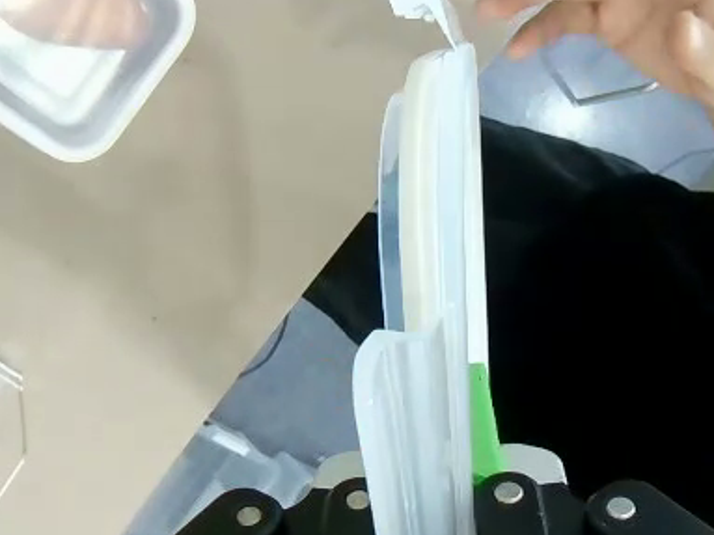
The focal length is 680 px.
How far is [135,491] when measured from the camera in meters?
0.56

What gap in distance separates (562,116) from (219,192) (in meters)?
1.59

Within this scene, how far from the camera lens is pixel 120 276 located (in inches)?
19.44

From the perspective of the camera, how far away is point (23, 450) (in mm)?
492

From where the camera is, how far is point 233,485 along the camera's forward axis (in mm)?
1595

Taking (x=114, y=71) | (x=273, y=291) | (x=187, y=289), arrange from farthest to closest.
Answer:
(x=273, y=291)
(x=187, y=289)
(x=114, y=71)

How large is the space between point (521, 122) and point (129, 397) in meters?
1.52

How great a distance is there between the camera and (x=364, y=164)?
0.57 metres

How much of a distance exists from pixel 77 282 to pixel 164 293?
71mm

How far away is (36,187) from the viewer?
0.44 meters

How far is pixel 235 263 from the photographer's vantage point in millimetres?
542

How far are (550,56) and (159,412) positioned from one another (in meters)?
1.59

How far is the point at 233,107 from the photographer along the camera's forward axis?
496 mm

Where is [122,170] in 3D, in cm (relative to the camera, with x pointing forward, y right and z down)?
(46.8, -17.1, -6.9)

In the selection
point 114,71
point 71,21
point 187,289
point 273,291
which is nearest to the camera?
point 71,21

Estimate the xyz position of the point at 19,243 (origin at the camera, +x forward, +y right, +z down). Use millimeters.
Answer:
(445, -242, -16)

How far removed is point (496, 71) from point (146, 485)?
1.45m

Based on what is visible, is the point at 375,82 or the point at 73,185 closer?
the point at 73,185

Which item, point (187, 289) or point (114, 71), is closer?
point (114, 71)

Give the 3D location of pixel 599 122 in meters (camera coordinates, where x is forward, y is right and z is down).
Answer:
(1.970, 0.742, -0.451)

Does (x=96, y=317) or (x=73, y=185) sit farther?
(x=96, y=317)

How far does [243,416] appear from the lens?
1688 mm

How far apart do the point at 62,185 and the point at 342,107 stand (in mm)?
229
